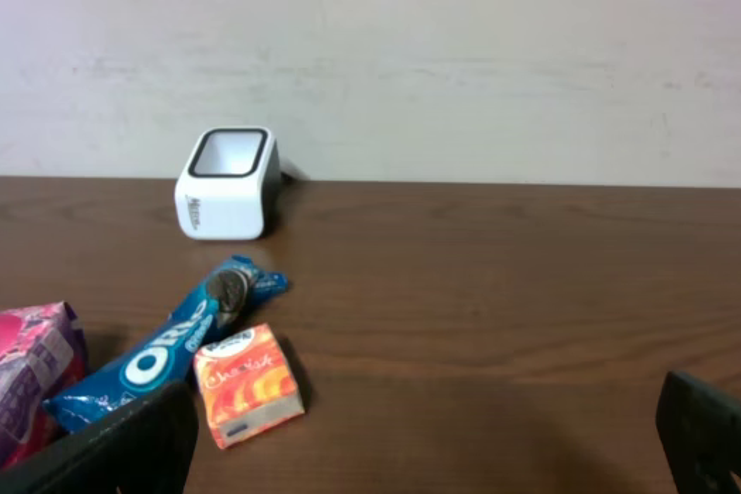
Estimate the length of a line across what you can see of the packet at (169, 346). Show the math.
Actual size ≈ 17.1 cm
Edge pixels: (65, 428), (265, 272)
Size in the image = √((265 - 65)² + (428 - 272)²) = 254 px
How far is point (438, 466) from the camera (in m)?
0.260
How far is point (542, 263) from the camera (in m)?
0.444
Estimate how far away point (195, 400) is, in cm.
29.7
